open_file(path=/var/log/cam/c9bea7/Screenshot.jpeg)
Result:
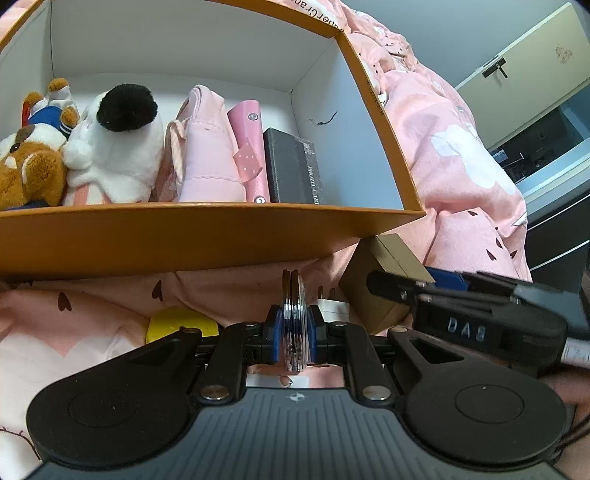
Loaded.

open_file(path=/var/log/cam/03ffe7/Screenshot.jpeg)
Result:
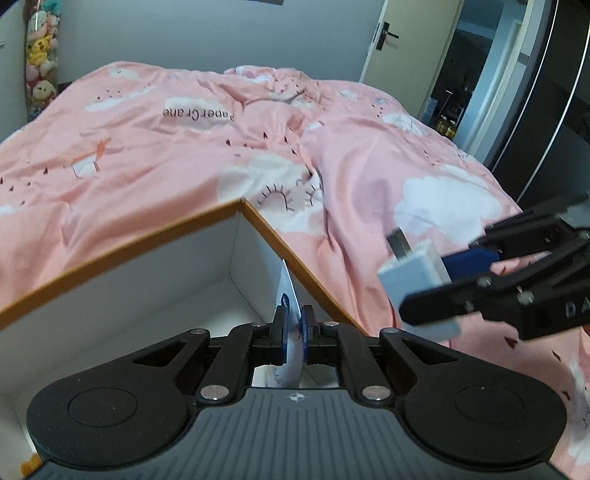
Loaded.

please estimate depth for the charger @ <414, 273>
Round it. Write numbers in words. five inches
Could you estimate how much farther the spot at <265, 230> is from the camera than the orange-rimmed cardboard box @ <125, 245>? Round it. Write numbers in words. two inches
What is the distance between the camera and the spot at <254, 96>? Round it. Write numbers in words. twenty-five inches
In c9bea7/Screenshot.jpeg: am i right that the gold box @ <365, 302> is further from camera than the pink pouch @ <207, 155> yes
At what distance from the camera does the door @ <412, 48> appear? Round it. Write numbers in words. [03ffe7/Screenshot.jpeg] sixty-seven inches
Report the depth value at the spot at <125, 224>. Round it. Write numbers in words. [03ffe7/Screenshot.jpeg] ten inches
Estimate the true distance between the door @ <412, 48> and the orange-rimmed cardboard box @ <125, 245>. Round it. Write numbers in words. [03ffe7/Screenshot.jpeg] ninety-nine inches
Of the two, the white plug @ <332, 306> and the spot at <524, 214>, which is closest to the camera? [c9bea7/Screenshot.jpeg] the white plug @ <332, 306>
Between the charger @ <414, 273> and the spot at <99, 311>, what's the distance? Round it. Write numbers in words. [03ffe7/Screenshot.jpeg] nine inches
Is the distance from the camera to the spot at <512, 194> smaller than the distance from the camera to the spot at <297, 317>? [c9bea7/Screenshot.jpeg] no
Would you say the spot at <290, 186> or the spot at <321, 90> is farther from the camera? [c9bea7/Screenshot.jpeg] the spot at <321, 90>
